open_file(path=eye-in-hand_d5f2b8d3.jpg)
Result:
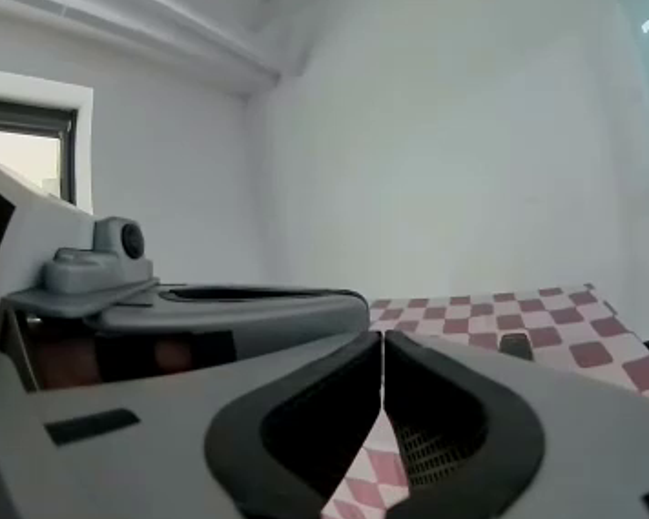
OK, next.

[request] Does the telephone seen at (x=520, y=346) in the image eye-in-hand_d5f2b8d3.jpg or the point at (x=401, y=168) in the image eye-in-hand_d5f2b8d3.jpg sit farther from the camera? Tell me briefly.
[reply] The point at (x=401, y=168) in the image eye-in-hand_d5f2b8d3.jpg, it's more distant.
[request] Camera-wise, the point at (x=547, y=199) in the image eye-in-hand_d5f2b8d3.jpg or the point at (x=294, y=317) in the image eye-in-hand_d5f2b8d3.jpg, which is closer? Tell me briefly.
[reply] Should be the point at (x=294, y=317) in the image eye-in-hand_d5f2b8d3.jpg.
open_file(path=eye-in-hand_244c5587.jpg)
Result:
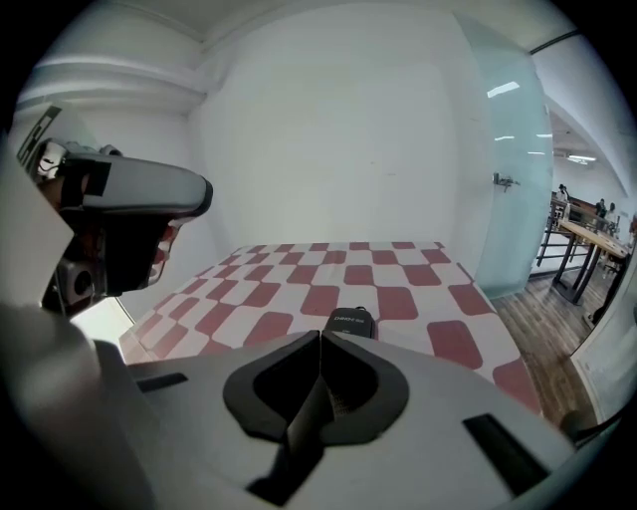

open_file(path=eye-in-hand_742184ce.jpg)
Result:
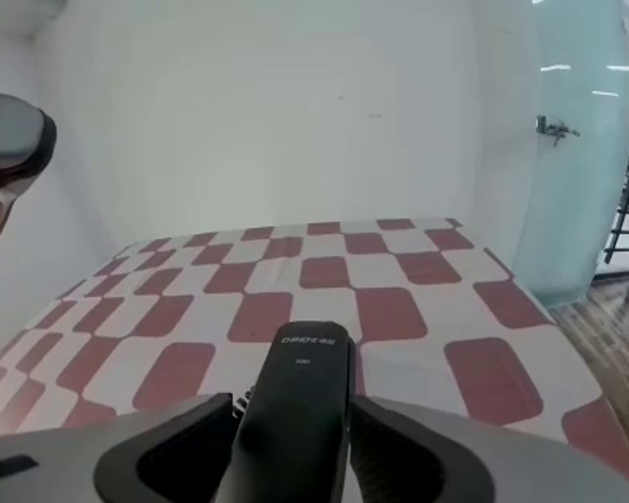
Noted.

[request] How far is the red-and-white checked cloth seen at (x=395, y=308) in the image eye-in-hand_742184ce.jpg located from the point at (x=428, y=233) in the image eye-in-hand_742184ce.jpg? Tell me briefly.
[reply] Roughly 22.5 centimetres in a straight line.
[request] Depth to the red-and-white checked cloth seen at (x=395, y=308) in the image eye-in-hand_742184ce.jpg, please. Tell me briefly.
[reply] Depth: 24.5 centimetres.
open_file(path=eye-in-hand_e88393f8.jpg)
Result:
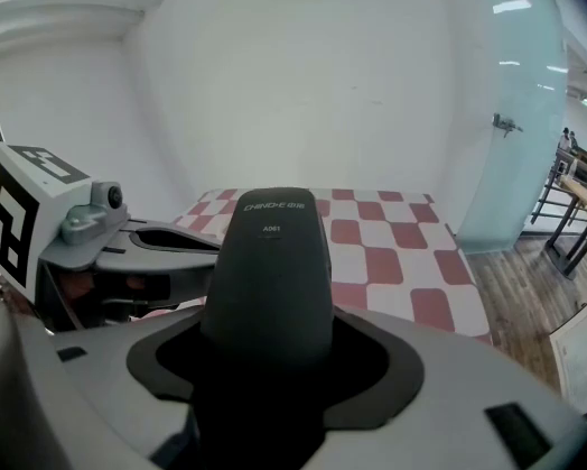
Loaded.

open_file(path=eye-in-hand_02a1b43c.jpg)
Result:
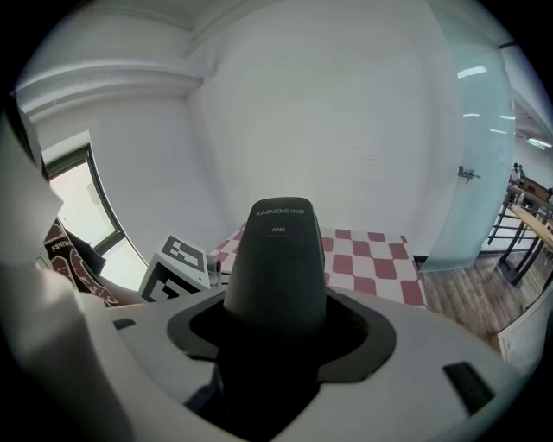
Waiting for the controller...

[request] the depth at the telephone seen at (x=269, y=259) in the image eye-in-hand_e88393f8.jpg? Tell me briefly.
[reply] About 9.5 centimetres.
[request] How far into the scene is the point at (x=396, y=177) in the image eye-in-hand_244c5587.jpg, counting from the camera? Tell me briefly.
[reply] About 82.7 centimetres.
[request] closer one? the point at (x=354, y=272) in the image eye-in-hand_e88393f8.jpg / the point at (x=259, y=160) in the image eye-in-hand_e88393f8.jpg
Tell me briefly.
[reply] The point at (x=354, y=272) in the image eye-in-hand_e88393f8.jpg is closer to the camera.
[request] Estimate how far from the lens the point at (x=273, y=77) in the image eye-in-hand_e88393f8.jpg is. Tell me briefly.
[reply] It's 69.4 centimetres away.
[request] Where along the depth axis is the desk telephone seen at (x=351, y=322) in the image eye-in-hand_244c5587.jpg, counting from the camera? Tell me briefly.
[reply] I'd say 15.4 centimetres.
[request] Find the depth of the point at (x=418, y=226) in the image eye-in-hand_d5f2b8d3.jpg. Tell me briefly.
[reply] It's 137.8 centimetres away.
